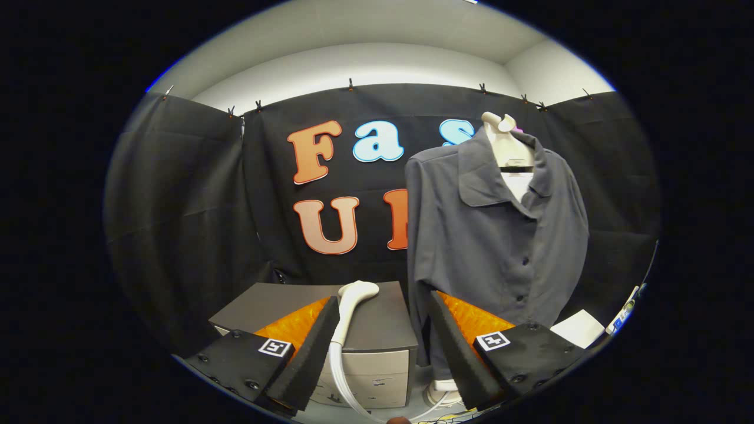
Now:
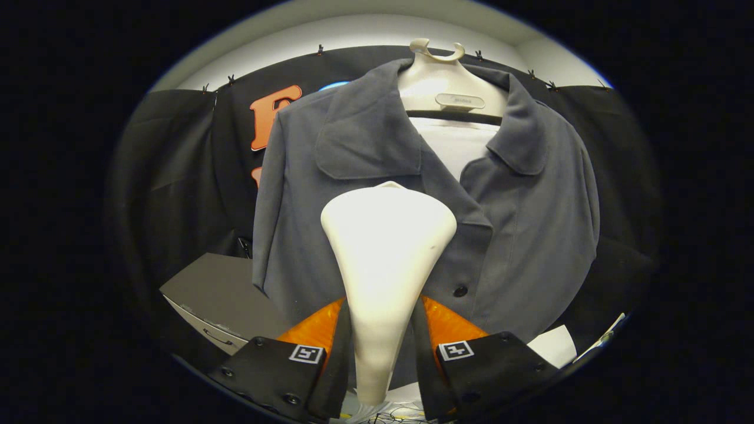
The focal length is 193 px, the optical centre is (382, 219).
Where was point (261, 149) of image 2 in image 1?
[306, 183]
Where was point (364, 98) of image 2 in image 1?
[478, 161]
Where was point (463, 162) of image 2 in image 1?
[521, 194]
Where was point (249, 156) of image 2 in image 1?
[289, 190]
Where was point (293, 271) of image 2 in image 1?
[444, 263]
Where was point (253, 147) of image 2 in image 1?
[296, 181]
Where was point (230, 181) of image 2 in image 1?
[266, 213]
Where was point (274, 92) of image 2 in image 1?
[313, 126]
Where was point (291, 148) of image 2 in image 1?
[438, 187]
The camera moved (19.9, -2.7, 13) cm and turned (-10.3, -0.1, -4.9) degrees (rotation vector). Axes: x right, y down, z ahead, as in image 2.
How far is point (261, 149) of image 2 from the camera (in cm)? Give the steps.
Same point in image 1: (306, 183)
Lens distortion: too large to triangulate
Estimated depth ≈ 75.7 cm
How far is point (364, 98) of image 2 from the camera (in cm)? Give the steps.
Same point in image 1: (478, 161)
Lens distortion: too large to triangulate
Estimated depth ≈ 14.4 cm
